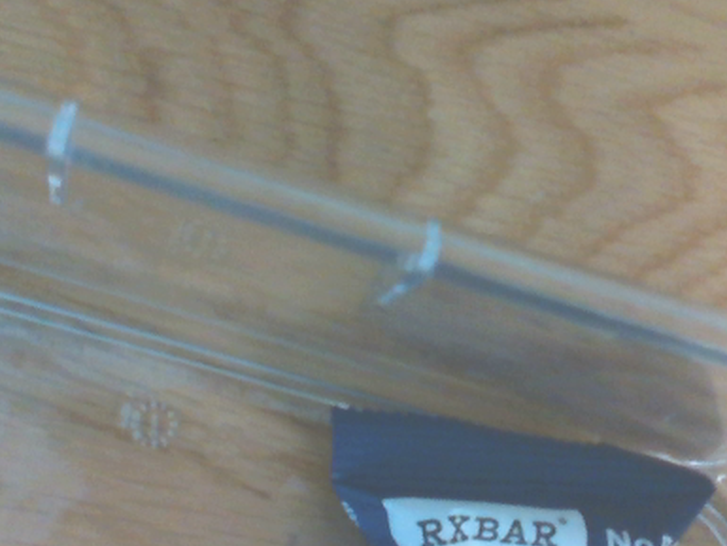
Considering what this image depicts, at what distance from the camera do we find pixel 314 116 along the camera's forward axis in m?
0.191

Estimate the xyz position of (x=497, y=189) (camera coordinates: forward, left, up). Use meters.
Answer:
(0.198, -0.023, 0.014)

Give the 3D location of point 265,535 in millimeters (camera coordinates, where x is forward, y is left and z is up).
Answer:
(185, 16, -43)

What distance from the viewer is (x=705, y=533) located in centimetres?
20.6

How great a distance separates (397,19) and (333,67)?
14mm

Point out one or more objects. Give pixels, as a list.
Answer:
- tub [320, 221]

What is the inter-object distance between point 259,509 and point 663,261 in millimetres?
83

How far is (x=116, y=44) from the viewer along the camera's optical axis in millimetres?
183

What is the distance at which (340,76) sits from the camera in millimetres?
191

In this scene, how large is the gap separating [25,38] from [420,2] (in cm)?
6.5

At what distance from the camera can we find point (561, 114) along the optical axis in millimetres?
200

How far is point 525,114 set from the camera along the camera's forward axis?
19.9cm

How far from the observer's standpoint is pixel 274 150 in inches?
7.42

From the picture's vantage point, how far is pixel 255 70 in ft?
0.618

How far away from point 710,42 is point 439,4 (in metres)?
0.051
